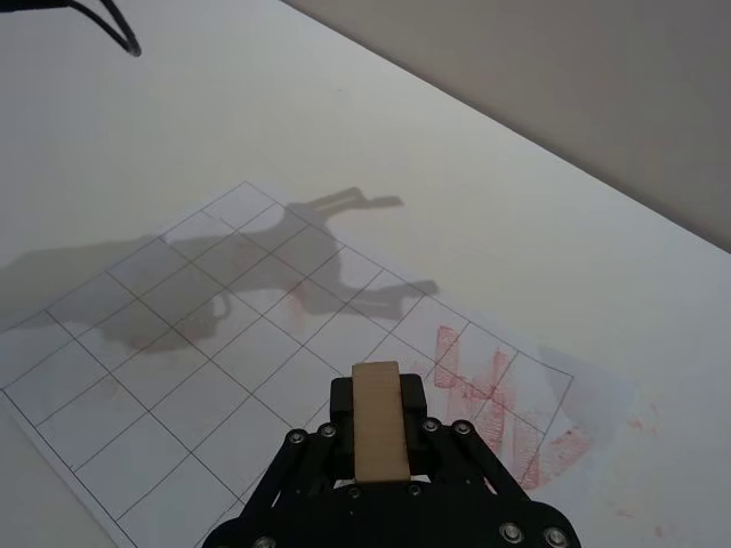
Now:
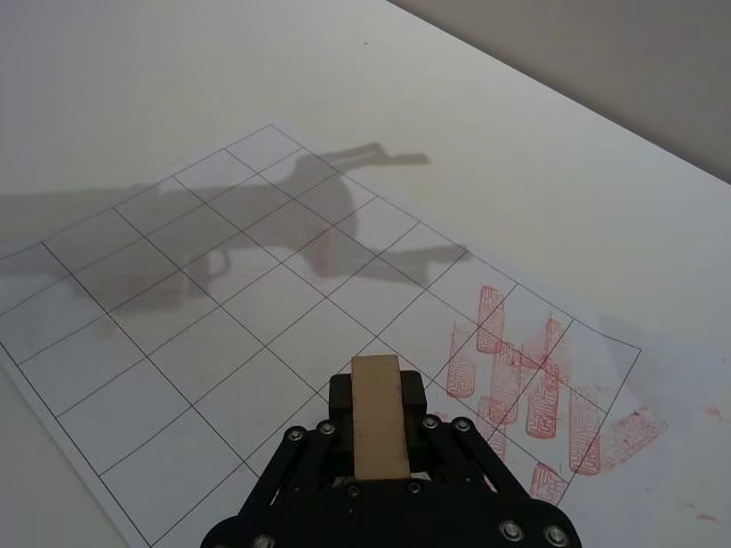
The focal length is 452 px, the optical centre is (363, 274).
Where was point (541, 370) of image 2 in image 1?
[490, 400]
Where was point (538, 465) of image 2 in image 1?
hidden
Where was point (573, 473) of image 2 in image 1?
hidden
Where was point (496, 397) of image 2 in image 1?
hidden
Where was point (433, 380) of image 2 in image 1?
hidden
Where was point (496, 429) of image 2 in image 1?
hidden
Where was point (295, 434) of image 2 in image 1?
on the gripper
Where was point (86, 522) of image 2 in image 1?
out of view
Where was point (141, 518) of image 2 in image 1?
out of view
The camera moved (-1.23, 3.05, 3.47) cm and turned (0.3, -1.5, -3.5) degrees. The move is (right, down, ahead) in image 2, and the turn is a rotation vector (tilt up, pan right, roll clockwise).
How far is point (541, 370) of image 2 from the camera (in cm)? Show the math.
Same point in image 1: (490, 400)
Lens distortion: small
Corrected for the turn = (490, 400) rotated by (-0.3, 1.5, 3.5) degrees = (495, 411)
Parallax in x = 495 - 541 = -46 px
Pixels from centre = 495 - 363 = 132 px
Depth = (focal length · move right - pixels from centre · move ahead) / parallax = (452 · (-1.23) - 132 · 3.47) / (-46) = (-555.96 - 458.04) / (-46) = -1014 / (-46) = 22.0 cm
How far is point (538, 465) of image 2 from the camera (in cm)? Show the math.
Same point in image 1: hidden, so can't triangulate
Depth by eye ≈ 19.6 cm
